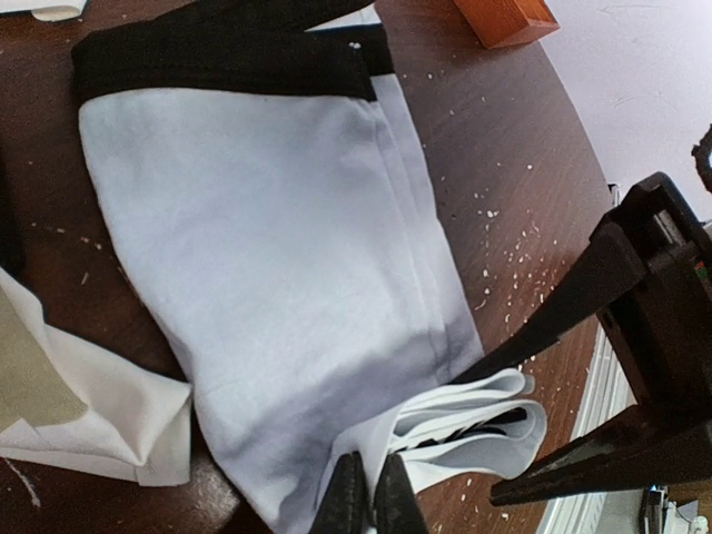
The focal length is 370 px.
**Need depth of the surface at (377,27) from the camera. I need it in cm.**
The depth is 16.3 cm.

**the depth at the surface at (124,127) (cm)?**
It's about 8.4 cm away.

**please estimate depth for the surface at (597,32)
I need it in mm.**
475 mm, roughly.

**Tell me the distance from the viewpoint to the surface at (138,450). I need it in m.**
0.060 m.

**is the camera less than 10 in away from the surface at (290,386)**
Yep.

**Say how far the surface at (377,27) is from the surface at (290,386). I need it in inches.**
Looks like 6.8 in.

